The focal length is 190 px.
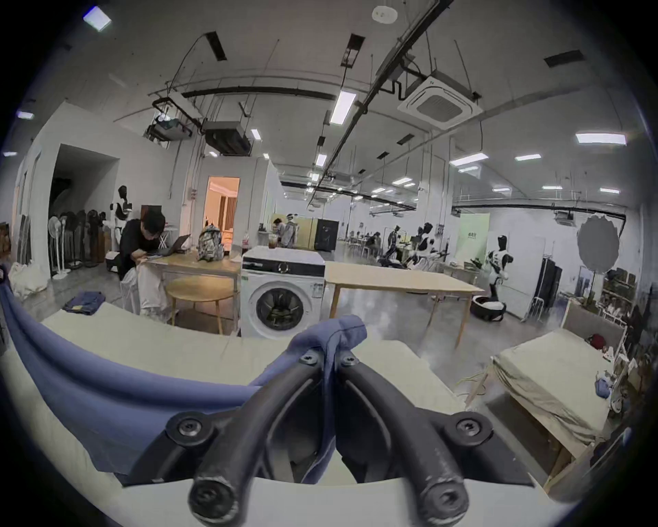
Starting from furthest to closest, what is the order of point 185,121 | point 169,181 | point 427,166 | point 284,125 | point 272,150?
point 272,150, point 284,125, point 427,166, point 169,181, point 185,121

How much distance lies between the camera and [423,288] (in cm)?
153.3

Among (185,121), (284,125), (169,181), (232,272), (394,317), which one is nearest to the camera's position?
(232,272)

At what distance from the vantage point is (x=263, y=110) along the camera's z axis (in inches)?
211.00

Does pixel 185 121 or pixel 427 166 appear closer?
pixel 185 121

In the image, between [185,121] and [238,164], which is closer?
[185,121]

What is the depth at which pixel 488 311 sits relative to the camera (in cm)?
265.6

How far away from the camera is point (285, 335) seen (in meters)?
1.39

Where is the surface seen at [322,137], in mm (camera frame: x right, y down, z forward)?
(-258, -5236, 6997)

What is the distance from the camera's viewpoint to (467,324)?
8.603ft

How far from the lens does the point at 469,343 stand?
2025 millimetres

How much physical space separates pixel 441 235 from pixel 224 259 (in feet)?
21.81

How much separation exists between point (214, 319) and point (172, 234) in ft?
15.32

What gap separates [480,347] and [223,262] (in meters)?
3.12

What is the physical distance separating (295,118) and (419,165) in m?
5.12

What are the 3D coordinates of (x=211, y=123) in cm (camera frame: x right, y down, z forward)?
(-314.8, -376.2, 371.3)

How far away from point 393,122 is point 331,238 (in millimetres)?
5140

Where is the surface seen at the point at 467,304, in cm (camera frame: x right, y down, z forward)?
(159.8, 46.9, 184.4)

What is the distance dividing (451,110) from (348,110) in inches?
76.29

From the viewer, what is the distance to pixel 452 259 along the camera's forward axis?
460.7 cm

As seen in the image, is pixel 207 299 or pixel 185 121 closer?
pixel 207 299

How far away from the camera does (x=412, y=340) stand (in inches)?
83.81

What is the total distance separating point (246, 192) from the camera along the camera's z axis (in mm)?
5692
